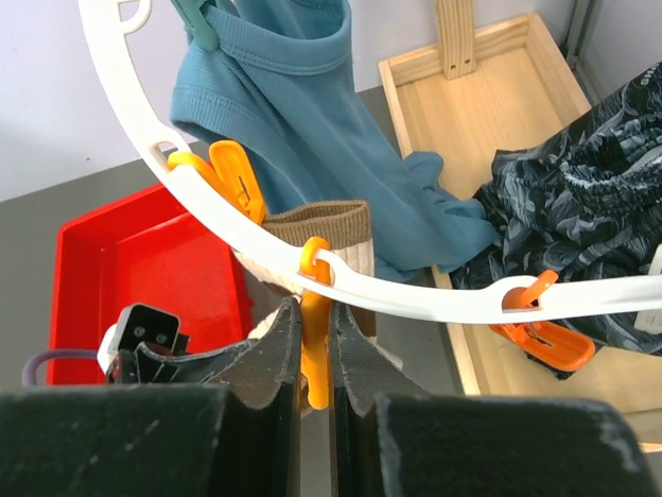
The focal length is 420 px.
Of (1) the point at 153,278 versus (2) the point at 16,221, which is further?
(2) the point at 16,221

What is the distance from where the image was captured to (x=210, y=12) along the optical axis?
0.635ft

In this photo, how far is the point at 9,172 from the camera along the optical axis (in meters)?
0.798

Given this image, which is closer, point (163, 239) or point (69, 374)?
point (69, 374)

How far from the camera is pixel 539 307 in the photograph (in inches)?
5.00

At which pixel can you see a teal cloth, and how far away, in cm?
(297, 101), 23.8 cm

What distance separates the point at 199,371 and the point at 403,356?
32.1cm

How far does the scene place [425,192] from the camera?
0.513 meters

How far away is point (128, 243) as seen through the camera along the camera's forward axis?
0.707 meters

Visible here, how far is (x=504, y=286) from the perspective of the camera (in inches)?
5.01

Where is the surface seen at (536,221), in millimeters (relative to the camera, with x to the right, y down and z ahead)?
(214, -28, 432)

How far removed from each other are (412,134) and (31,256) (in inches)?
28.65

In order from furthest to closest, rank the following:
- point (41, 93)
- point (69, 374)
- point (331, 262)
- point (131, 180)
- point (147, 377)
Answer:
point (131, 180) > point (41, 93) > point (69, 374) > point (147, 377) > point (331, 262)

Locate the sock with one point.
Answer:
(329, 233)

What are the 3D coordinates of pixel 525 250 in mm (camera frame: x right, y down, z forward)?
(209, 2, 445)

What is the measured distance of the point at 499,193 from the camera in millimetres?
487

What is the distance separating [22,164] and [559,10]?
3.138ft

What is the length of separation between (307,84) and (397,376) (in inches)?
7.88

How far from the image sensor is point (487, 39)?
623 mm
